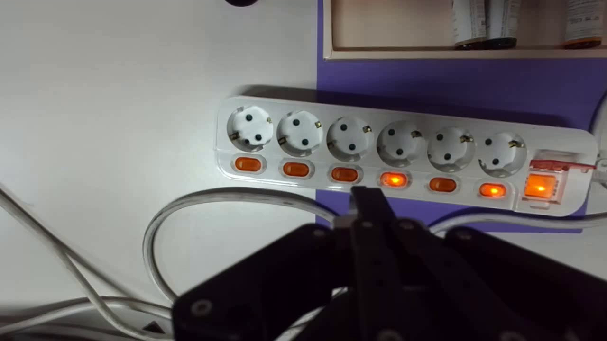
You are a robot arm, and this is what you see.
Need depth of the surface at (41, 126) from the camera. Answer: It's roughly 13.3 inches from the lens.
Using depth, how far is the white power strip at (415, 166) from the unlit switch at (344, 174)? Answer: Roughly 2.3 inches in a straight line.
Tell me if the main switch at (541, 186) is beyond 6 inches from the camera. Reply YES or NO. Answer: YES
